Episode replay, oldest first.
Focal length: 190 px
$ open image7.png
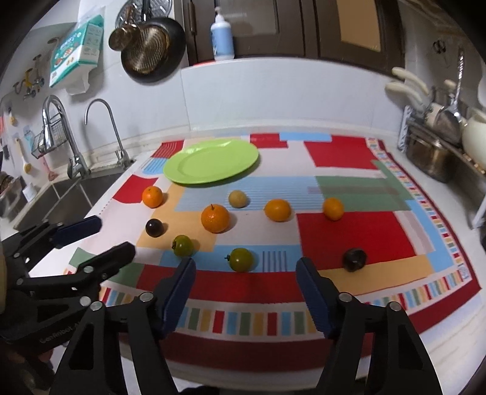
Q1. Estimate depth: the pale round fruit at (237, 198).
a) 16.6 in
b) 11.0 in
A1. b

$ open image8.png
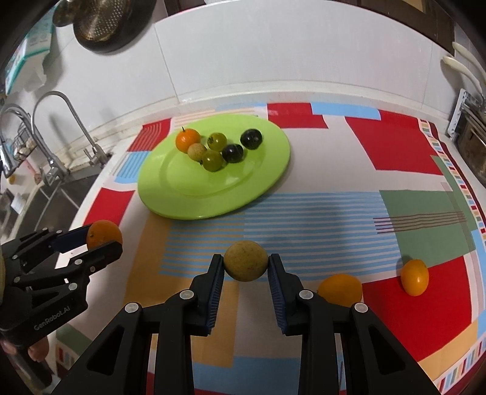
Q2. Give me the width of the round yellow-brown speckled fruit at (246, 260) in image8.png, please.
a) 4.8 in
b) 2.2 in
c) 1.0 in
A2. c

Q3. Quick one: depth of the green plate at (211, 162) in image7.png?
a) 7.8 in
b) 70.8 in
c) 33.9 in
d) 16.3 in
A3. d

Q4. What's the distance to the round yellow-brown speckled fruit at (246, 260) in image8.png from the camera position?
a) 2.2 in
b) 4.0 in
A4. b

